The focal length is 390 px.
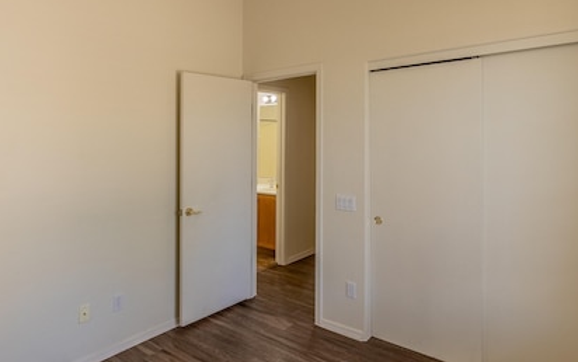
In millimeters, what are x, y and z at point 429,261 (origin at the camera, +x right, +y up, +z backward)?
(976, -558, -2742)

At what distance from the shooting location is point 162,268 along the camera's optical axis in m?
3.10

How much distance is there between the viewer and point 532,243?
238 centimetres

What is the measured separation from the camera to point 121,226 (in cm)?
280

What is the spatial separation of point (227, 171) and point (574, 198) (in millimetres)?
2476

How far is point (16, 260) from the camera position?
227 centimetres

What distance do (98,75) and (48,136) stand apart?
546 millimetres

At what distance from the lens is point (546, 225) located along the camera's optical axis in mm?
2324

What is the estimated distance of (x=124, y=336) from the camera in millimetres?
2864

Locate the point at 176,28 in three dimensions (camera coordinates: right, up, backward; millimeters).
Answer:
(-922, 1240, -3092)

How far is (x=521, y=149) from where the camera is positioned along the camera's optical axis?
237cm

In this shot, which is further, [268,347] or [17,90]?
[268,347]

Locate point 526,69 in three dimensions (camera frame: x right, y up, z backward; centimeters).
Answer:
(140, 66, -232)

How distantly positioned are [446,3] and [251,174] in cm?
211

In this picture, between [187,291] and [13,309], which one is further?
[187,291]

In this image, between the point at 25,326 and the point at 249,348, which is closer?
the point at 25,326

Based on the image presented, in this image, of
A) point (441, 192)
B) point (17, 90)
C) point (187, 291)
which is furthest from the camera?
point (187, 291)

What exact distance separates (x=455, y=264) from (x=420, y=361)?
73 cm

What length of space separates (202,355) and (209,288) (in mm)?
672

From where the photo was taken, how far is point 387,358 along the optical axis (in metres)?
2.77

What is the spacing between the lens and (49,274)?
2.42m

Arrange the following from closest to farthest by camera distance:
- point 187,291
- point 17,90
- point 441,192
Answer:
point 17,90, point 441,192, point 187,291

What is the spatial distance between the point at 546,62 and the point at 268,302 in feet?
9.49
